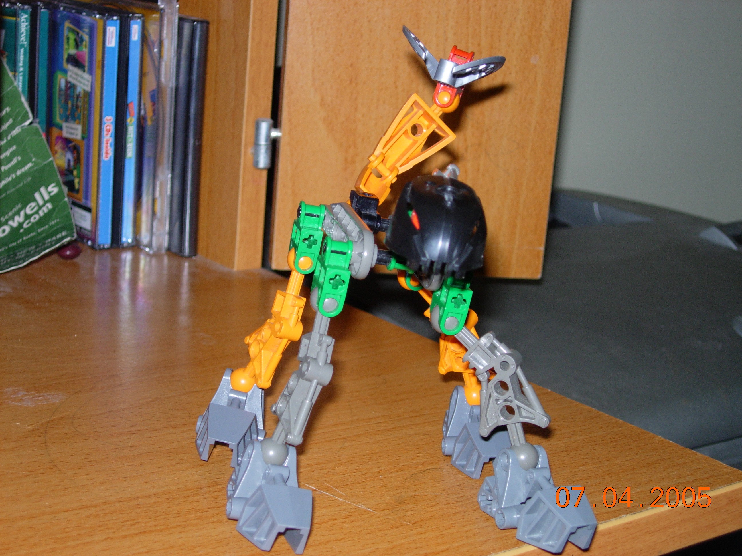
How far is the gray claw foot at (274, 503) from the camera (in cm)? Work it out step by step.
Opposite edges: (266, 439), (266, 551)
Real size ≈ 3.4 cm
Size in the image = 551 - 439 = 112 px
Focal length ≈ 1540 px
Depth = focal length * real size / size in the image = 1540 * 3.4 / 112 = 46.8 cm
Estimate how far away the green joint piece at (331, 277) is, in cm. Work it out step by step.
Opposite edges: (340, 241), (322, 315)
Real size ≈ 2.4 cm
Size in the image = sqrt((340 - 322)^2 + (315 - 241)^2) = 76 px
Depth = focal length * real size / size in the image = 1540 * 2.4 / 76 = 48.6 cm
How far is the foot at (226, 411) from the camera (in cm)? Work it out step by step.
Opposite edges: (226, 368), (234, 467)
Real size ≈ 3.5 cm
Size in the image = sqrt((234 - 226)^2 + (467 - 368)^2) = 99 px
Depth = focal length * real size / size in the image = 1540 * 3.5 / 99 = 54.4 cm
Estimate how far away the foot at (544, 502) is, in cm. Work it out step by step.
Opposite edges: (494, 458), (587, 549)
Real size ≈ 4.1 cm
Size in the image = sqrt((587 - 494)^2 + (549 - 458)^2) = 130 px
Depth = focal length * real size / size in the image = 1540 * 4.1 / 130 = 48.6 cm
